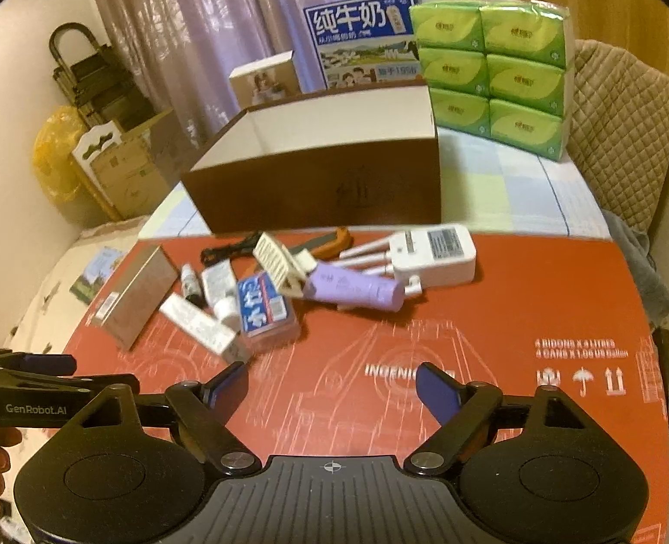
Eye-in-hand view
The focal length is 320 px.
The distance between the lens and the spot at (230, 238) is 472 mm.
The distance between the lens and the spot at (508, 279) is 305 mm.
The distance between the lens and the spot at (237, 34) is 1247 mm.
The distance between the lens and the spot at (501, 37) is 340 mm.
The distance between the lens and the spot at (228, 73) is 1422 mm.
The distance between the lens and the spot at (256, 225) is 447 mm.
